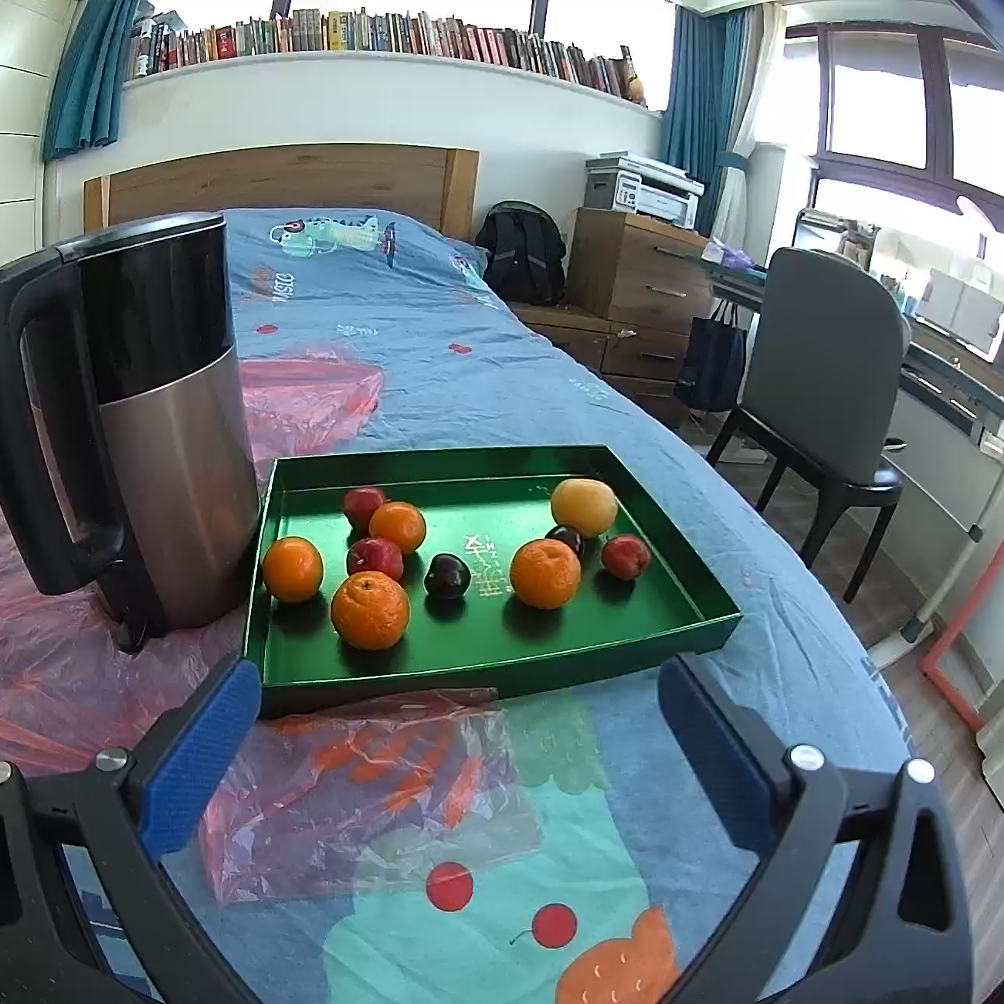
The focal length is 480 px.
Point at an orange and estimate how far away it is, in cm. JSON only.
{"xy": [367, 605], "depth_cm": 25.0}
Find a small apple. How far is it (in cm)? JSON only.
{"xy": [625, 555], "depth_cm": 31.7}
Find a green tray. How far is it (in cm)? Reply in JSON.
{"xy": [483, 500], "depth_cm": 39.9}
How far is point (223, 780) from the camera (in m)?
0.175
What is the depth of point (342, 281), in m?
1.118
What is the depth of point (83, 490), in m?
0.184
